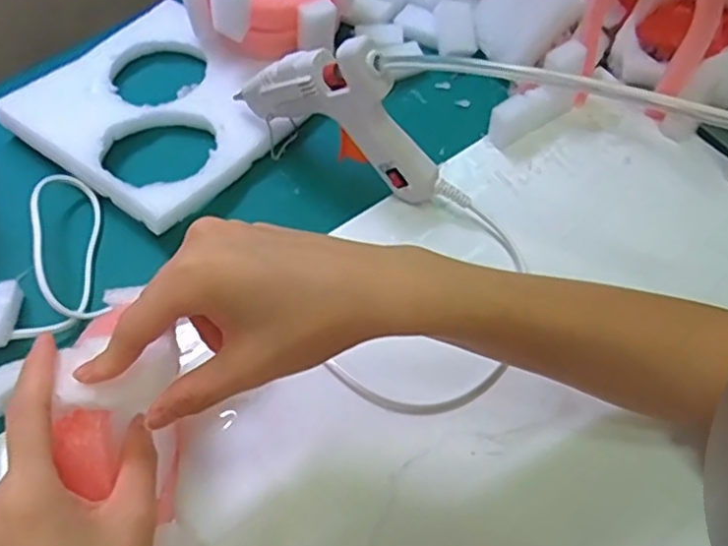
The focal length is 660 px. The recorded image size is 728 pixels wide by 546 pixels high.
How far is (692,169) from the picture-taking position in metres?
0.46

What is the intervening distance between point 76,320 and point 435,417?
9.11 inches

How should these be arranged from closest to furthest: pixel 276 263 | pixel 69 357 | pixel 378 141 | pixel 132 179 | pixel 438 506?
pixel 276 263 → pixel 69 357 → pixel 438 506 → pixel 378 141 → pixel 132 179

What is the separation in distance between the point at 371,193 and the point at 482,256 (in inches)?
3.48

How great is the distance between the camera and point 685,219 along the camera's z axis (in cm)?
44.1

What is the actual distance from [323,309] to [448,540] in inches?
6.47

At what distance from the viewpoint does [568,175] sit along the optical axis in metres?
0.46

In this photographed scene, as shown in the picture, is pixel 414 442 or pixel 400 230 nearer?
pixel 414 442

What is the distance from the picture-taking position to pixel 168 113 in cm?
49.8

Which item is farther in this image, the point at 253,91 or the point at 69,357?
the point at 253,91

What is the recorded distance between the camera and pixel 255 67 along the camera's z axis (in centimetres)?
52.6

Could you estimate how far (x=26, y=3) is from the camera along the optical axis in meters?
0.63

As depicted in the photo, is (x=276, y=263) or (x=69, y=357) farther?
(x=69, y=357)

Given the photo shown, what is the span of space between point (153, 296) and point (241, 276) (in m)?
0.03

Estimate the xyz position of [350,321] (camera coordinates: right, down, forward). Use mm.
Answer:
(-5, 19, 250)

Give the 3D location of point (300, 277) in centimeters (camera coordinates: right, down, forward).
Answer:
(-2.4, 0.2, 24.7)

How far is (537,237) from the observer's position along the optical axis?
0.43m

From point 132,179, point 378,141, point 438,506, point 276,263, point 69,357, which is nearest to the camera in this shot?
point 276,263

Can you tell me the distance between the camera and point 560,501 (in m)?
0.34

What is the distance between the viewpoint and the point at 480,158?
1.531 feet

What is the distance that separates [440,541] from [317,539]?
0.06 meters

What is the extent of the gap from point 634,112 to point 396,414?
0.29m

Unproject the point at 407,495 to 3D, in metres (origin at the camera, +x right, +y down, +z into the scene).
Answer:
(0.024, 0.119, 0.345)
